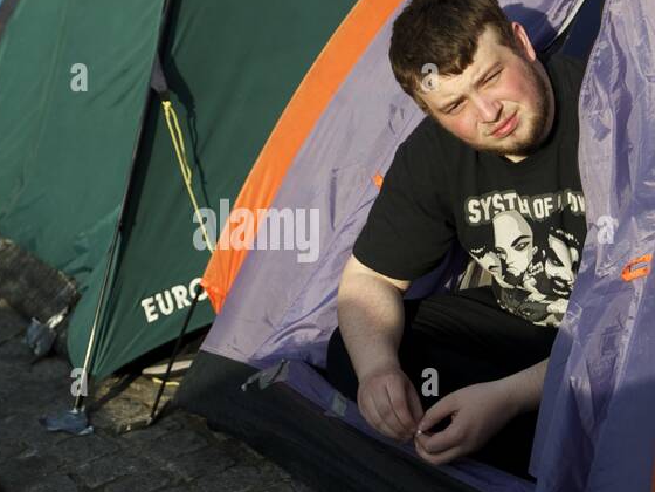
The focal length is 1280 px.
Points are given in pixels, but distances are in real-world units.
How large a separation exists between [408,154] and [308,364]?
68 cm

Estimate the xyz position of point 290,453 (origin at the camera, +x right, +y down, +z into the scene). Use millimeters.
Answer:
(-101, 570, 3484)

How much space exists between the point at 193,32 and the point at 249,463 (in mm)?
1462

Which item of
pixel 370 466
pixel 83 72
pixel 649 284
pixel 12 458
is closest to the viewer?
pixel 649 284

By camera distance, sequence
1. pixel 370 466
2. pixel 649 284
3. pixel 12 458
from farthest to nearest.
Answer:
pixel 12 458
pixel 370 466
pixel 649 284

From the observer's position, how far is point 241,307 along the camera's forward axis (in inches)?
145

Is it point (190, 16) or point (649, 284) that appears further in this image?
point (190, 16)

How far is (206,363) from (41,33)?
1888mm

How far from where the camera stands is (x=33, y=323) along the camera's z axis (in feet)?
15.1

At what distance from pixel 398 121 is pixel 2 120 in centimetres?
231

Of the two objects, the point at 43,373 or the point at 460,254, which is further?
the point at 43,373

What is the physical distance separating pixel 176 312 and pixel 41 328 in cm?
63

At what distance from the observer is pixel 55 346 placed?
14.9ft

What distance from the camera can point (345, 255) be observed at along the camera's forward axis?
353 cm

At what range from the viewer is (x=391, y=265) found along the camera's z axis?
3249 mm

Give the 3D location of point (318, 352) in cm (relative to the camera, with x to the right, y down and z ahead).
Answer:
(-3, 29, 355)

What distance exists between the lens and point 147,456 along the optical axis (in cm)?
377

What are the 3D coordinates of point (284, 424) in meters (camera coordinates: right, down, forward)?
(-0.12, 0.49, 3.48)

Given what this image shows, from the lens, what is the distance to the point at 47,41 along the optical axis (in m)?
4.94

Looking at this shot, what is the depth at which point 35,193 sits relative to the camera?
191 inches

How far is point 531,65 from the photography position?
2.98 m

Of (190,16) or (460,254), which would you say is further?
(190,16)

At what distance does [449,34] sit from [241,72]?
1502 millimetres
